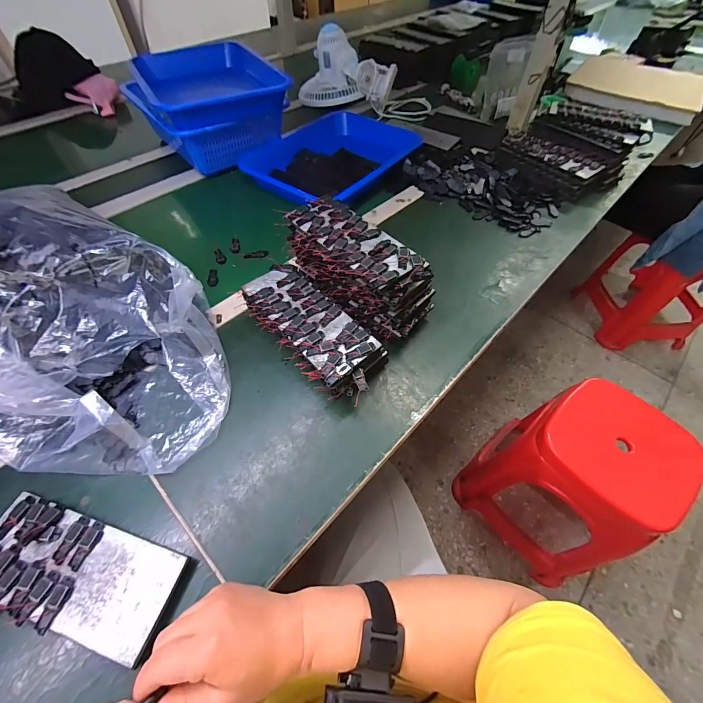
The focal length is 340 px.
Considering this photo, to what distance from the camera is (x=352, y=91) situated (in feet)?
3.011

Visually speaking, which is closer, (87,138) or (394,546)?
(394,546)

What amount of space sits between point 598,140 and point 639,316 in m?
0.964

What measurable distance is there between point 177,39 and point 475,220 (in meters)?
2.049

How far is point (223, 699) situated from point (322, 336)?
0.320 metres

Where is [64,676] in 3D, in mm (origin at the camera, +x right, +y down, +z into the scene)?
(-227, 257, 265)

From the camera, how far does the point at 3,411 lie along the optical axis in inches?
14.21

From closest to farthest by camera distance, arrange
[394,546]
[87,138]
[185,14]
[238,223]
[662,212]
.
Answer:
[394,546] < [238,223] < [87,138] < [662,212] < [185,14]

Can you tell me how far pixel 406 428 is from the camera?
0.400 m

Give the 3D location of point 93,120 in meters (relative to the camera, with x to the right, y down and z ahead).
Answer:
(-0.746, -0.667, 0.971)

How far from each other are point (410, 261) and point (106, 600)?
455 mm

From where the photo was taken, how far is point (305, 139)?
79.6cm

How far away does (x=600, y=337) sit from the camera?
57.68 inches

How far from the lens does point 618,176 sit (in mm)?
740

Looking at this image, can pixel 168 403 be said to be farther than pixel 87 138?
No

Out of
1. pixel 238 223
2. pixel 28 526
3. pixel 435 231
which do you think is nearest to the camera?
pixel 28 526

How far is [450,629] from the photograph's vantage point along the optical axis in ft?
0.921

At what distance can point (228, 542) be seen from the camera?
0.329 m

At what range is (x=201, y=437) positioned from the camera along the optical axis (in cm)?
39.1

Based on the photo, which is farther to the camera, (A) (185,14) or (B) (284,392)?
(A) (185,14)

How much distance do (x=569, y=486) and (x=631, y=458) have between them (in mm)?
140

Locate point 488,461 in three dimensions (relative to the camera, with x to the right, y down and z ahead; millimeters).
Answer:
(384, 310, 945)

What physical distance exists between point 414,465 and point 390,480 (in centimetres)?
56.6
